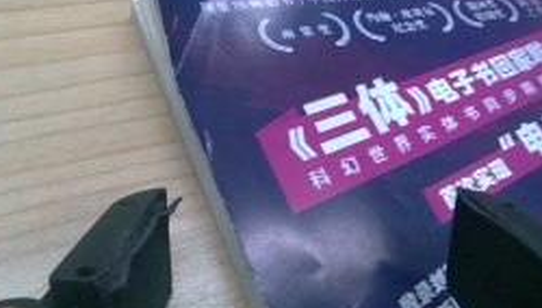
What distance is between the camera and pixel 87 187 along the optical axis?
116 millimetres

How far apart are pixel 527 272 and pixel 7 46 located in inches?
5.38

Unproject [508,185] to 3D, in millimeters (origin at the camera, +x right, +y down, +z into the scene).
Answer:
(66, 9, 132)

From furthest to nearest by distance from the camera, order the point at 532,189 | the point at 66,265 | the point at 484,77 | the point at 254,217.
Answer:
1. the point at 484,77
2. the point at 532,189
3. the point at 254,217
4. the point at 66,265

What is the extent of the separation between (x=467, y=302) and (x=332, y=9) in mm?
99

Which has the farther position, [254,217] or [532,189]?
[532,189]

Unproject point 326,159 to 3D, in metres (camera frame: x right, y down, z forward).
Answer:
(0.014, 0.002, 0.120)

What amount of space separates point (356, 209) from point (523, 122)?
71 millimetres

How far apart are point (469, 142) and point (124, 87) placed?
0.100 m

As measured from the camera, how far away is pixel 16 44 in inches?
5.24

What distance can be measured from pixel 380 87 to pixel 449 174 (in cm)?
3.2

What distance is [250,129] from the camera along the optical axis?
0.119 meters

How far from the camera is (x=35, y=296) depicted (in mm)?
99

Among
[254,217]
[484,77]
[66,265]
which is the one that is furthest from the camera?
[484,77]

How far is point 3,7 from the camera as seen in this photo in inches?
5.46

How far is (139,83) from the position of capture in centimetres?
13.6

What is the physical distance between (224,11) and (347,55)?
3.9 cm

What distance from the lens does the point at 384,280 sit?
0.348 ft

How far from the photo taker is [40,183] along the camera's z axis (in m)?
0.113

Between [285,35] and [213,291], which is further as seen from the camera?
[285,35]

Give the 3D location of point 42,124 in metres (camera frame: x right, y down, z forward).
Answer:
(-0.060, -0.008, 0.122)

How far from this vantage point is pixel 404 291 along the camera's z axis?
10.6 cm

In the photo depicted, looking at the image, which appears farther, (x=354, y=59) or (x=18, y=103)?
(x=354, y=59)
